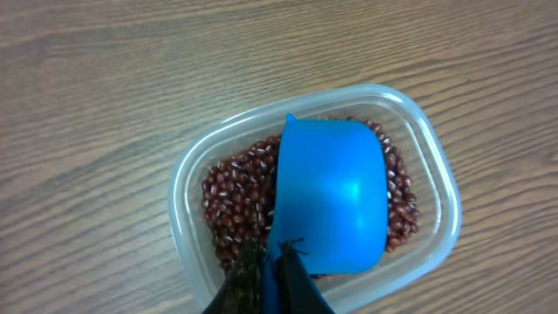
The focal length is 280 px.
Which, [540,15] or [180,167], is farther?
[540,15]

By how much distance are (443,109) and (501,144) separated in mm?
65

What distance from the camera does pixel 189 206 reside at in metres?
0.148

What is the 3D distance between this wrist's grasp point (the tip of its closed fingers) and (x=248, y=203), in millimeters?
79

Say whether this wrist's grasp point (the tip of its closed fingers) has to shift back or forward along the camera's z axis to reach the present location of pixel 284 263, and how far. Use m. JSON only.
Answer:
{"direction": "back", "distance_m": 0.019}

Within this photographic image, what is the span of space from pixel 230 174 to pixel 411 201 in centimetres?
11.9

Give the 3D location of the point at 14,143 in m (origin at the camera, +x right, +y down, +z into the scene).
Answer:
(-0.189, -0.009, 0.202)

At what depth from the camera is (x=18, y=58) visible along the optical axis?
0.695 feet

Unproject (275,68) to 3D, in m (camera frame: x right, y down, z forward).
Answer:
(0.000, -0.074, 0.240)

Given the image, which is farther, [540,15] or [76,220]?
[540,15]

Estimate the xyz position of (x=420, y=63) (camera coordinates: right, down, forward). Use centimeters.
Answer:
(13.4, -8.6, 26.1)

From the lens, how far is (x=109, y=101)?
21.6cm

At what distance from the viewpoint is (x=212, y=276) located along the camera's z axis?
0.144 meters

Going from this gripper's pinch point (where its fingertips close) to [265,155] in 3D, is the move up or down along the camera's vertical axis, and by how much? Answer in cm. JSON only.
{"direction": "up", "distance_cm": 3.5}

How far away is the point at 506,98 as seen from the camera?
0.269 metres

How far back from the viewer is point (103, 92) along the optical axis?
216 millimetres

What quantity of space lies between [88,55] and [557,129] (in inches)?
16.77

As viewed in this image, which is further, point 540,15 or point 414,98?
point 540,15

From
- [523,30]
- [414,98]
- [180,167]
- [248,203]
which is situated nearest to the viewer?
[180,167]

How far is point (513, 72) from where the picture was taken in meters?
0.275

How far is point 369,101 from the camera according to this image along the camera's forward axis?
0.177 m

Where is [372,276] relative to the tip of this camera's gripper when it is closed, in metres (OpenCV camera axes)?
(0.054, 0.033, 0.063)

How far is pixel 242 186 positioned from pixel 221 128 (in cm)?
4.1

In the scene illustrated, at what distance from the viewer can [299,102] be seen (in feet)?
0.537

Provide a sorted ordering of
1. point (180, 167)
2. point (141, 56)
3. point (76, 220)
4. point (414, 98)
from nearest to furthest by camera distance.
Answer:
point (180, 167) → point (76, 220) → point (141, 56) → point (414, 98)

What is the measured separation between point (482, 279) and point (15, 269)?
0.355 metres

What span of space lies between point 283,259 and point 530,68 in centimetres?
34.1
